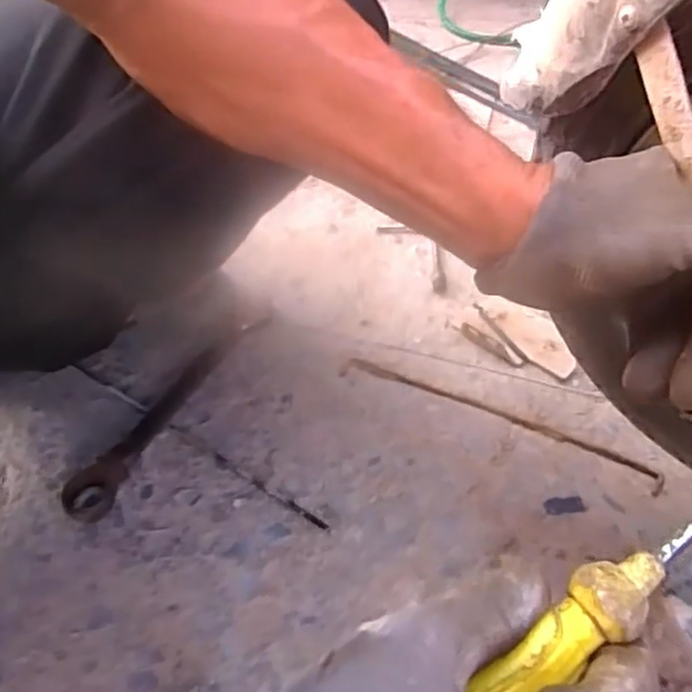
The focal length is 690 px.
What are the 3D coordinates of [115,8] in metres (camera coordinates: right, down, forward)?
(-0.106, -0.155, 0.318)

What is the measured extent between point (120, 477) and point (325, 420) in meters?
0.188

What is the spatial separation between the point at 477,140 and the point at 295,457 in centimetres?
37.8

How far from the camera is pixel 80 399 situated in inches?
25.82

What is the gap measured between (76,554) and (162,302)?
266mm

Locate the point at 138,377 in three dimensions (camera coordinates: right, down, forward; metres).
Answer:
(-0.203, 0.031, 0.669)

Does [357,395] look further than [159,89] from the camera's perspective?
Yes

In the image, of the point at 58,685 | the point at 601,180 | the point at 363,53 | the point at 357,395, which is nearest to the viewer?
the point at 601,180

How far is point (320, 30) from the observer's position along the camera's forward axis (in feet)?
1.015

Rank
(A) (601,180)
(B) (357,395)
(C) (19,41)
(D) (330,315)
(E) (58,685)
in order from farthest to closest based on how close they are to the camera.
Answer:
1. (D) (330,315)
2. (B) (357,395)
3. (E) (58,685)
4. (C) (19,41)
5. (A) (601,180)

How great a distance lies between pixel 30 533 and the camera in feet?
1.870

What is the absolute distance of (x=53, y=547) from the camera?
561mm

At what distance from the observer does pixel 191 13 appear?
308 mm

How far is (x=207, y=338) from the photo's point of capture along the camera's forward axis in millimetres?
688

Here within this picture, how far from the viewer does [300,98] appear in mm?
314

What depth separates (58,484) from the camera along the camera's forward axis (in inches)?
23.43

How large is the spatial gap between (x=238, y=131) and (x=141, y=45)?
2.31 inches

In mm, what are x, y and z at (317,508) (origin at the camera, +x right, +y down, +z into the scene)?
(-24, 138, 579)

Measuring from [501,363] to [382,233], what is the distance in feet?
0.732

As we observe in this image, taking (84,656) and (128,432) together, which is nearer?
(84,656)

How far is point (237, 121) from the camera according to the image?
334mm

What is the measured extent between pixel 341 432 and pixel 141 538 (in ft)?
0.636

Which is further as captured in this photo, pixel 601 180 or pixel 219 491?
pixel 219 491
